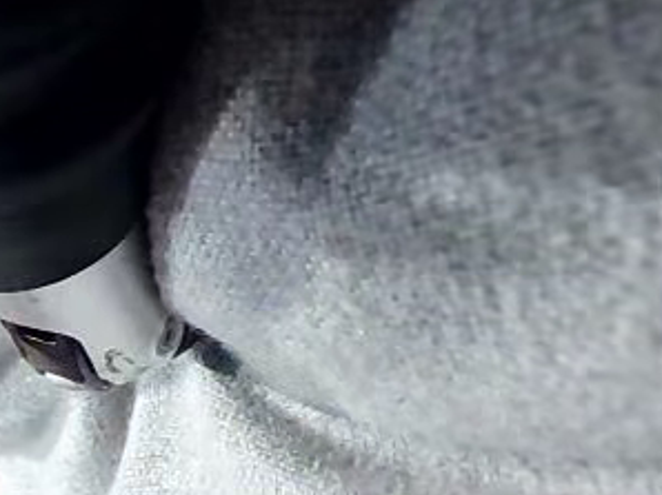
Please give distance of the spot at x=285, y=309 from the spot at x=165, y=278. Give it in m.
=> 0.016
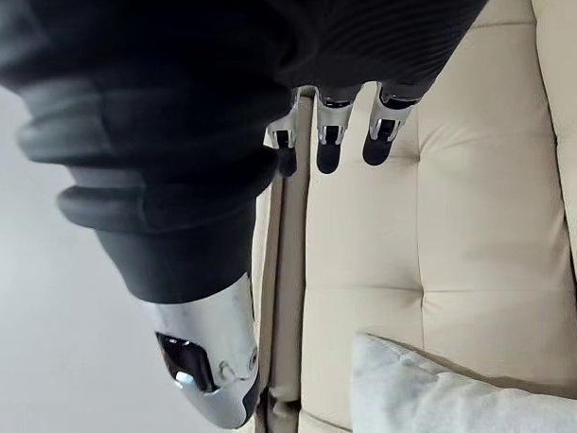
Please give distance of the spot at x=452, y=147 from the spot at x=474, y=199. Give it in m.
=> 0.088
